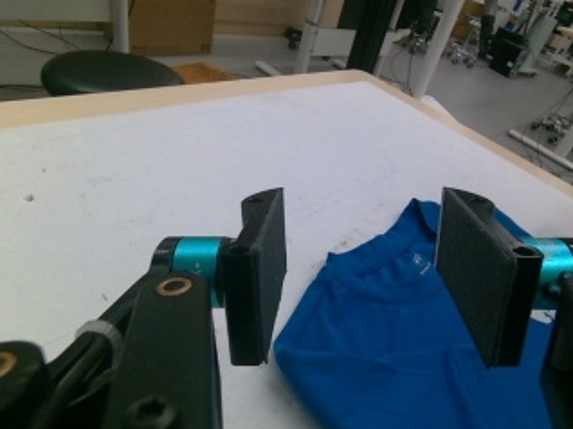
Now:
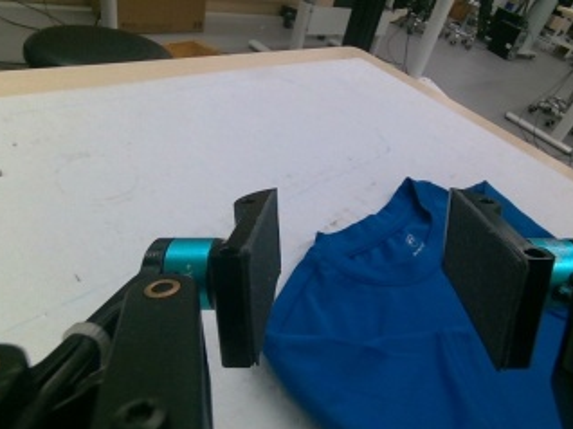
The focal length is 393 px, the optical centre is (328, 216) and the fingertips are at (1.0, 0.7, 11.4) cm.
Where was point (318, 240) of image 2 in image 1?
[329, 260]
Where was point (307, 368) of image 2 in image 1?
[321, 383]
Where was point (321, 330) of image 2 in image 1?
[334, 347]
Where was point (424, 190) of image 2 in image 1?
[429, 210]
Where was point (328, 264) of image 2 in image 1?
[340, 283]
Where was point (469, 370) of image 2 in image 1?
[476, 385]
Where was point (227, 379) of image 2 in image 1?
[246, 394]
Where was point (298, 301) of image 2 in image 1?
[312, 319]
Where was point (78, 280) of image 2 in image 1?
[105, 299]
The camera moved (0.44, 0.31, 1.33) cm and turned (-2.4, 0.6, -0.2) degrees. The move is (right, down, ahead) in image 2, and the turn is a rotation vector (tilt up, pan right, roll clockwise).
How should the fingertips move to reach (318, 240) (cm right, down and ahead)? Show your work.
Same point in image 1: (329, 260)
Lens distortion: small
With the camera's turn undone = (329, 260) rotated by (2.4, -0.6, 0.2) degrees = (325, 243)
Shift in x = 325 - 318 = 7 px, too small to triangulate
Depth by eye ≈ 26.3 cm
Right of the camera = (x - centre x) × depth / focal length = (318 - 328) × 26.3 / 393 = -0.7 cm
Down from the camera = (y - centre y) × depth / focal length = (240 - 216) × 26.3 / 393 = 1.6 cm
Offset = (right, down, depth) - fingertips = (-0.7, 1.6, 26.3) - (1.0, 0.7, 11.4) = (-1.7, 0.9, 14.9) cm
Between the fingers? no
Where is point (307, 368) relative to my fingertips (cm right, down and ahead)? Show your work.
Same point in image 1: (321, 383)
Lens distortion: small
With the camera's turn undone = (321, 383) rotated by (2.4, -0.6, 0.2) degrees = (316, 364)
Shift in x = 316 - 307 = 9 px, too small to triangulate
Depth by eye ≈ 19.8 cm
Right of the camera = (x - centre x) × depth / focal length = (307 - 328) × 19.8 / 393 = -1.1 cm
Down from the camera = (y - centre y) × depth / focal length = (368 - 216) × 19.8 / 393 = 7.7 cm
Offset = (right, down, depth) - fingertips = (-1.1, 7.7, 19.8) - (1.0, 0.7, 11.4) = (-2.1, 7.0, 8.4) cm
Between the fingers? no
